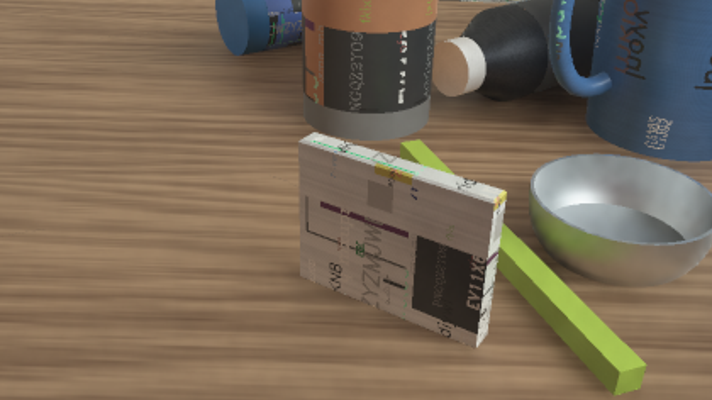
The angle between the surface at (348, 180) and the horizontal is 90 deg.
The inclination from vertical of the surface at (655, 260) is 5 deg.
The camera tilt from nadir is 60 deg.
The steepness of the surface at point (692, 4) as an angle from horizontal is 87 deg.
